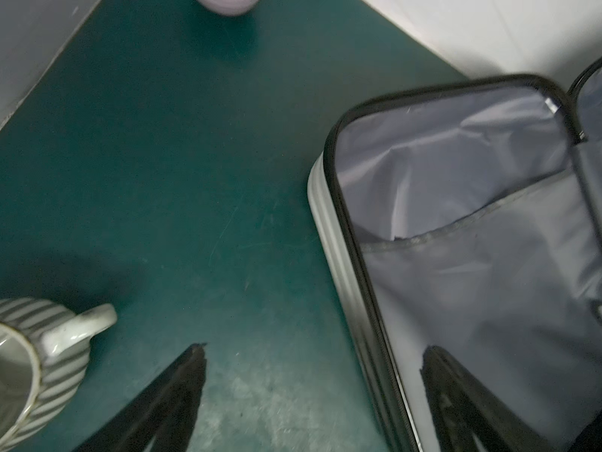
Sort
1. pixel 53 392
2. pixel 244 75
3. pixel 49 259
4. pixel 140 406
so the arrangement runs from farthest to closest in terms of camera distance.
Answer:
pixel 244 75, pixel 49 259, pixel 53 392, pixel 140 406

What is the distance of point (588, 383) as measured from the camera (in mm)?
316

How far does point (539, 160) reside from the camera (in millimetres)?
358

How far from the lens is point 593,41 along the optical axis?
0.34 meters

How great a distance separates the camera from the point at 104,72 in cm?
30.1

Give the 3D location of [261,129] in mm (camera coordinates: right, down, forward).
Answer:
(-50, -118, 333)

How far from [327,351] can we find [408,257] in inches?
6.38

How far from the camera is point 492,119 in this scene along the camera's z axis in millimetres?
364

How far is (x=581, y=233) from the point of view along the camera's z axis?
34.0cm

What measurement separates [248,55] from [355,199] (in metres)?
0.23

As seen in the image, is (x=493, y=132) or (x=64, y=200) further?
(x=493, y=132)

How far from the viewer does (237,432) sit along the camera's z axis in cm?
27.1

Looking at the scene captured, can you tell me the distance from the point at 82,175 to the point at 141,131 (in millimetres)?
72

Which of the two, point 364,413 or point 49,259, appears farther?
point 364,413

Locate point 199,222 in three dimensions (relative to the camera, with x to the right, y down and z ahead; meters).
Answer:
(-0.115, -0.004, 0.296)

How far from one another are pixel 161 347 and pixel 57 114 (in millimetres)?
255

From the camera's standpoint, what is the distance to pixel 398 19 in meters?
0.42
